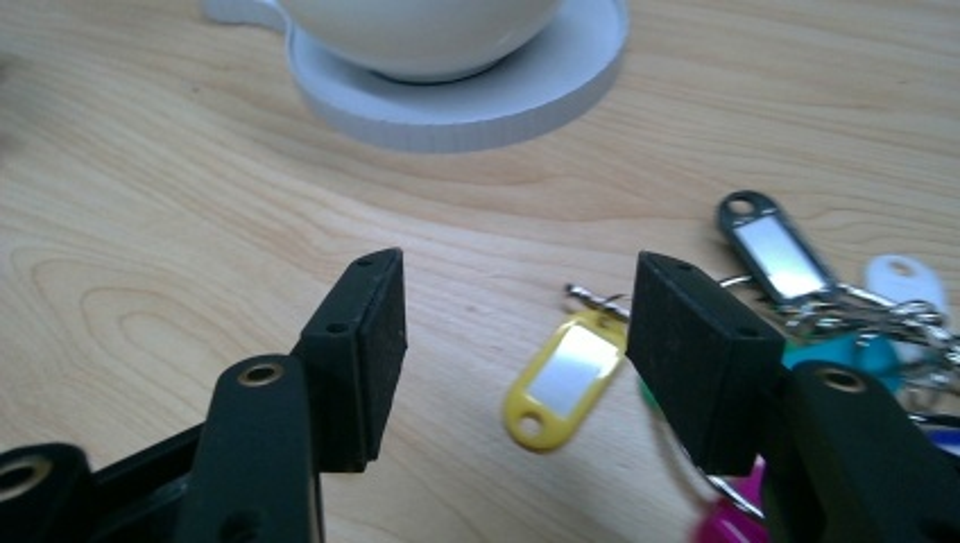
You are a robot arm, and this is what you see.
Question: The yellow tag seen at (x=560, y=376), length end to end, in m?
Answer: 0.051 m

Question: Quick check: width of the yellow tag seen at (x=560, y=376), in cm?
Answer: 2.2 cm

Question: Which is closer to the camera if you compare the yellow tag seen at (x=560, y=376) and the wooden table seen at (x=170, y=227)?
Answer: the yellow tag

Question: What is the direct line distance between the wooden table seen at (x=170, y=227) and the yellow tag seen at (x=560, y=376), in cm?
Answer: 16.1 cm

